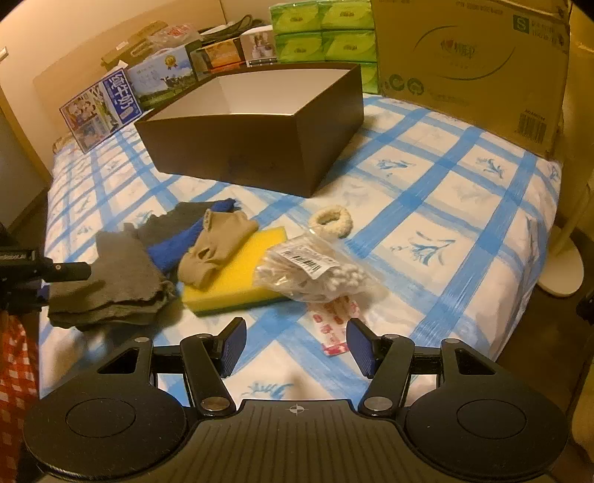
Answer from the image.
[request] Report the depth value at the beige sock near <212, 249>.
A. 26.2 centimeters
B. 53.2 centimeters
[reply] A
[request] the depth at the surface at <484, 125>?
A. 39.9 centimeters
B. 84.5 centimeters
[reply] A
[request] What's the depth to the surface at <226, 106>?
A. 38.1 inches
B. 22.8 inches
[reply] B
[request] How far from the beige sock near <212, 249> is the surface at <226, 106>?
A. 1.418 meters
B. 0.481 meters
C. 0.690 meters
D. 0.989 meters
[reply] B
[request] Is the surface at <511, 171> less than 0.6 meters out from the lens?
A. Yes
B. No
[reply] A
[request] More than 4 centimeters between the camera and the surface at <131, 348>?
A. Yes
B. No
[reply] A
